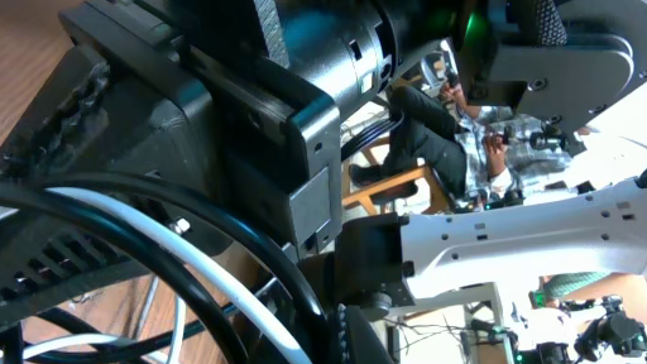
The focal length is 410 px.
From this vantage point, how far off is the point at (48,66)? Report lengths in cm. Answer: 31.7 centimeters
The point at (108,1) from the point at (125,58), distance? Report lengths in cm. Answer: 3.8 centimeters
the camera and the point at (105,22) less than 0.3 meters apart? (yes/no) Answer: yes
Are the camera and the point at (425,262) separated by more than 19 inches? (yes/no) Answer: no
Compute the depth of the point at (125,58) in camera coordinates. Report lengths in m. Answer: 0.111 meters
